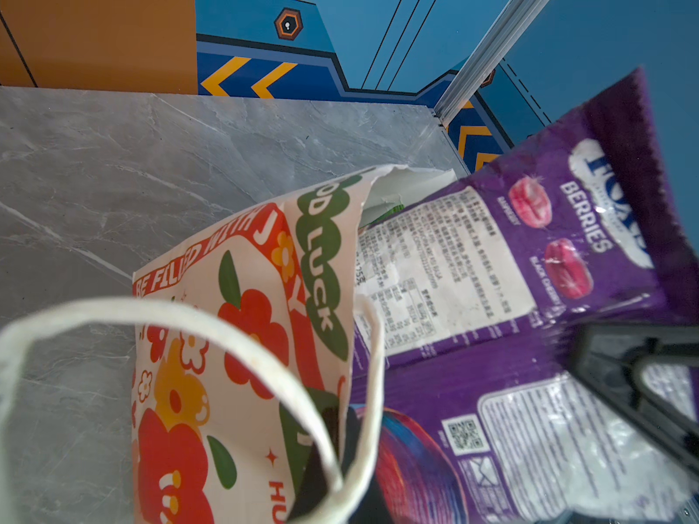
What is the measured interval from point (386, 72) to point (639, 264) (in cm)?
64.1

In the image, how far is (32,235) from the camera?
0.988 feet

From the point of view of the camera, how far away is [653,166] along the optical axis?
0.086m

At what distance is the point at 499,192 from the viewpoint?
0.103 metres

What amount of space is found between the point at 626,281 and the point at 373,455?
0.287ft

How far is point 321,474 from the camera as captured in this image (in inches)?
2.68

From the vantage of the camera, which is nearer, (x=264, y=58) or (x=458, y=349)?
(x=458, y=349)

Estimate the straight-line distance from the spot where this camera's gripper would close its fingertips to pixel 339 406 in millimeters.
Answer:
7

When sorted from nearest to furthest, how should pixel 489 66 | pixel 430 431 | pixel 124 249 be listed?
pixel 430 431
pixel 124 249
pixel 489 66

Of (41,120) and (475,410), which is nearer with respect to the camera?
(475,410)

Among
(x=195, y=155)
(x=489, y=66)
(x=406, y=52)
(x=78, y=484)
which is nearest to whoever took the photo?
(x=78, y=484)

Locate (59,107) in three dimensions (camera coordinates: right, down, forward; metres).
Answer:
(-0.379, -0.189, 0.365)

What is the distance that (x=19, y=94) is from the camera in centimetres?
35.1

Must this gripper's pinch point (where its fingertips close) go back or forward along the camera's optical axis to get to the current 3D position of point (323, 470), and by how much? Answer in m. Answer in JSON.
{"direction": "back", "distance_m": 0.026}

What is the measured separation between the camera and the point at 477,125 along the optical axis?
726 mm

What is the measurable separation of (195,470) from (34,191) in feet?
1.226

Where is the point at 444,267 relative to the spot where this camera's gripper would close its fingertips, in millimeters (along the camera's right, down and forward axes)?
(37, -48, 9)

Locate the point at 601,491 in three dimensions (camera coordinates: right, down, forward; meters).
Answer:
(0.074, 0.063, 0.090)

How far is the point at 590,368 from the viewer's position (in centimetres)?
8.5

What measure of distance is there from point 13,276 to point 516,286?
0.432 meters

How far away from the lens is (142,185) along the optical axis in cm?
36.9

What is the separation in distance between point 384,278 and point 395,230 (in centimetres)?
1.9

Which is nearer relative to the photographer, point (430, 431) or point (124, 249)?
point (430, 431)

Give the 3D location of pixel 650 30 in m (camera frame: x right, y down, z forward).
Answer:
(0.477, -0.343, 0.477)

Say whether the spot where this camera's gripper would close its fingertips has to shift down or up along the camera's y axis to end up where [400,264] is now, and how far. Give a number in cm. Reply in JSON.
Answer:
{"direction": "up", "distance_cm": 4.9}

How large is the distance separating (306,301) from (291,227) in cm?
2.8

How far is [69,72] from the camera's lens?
38.2 cm
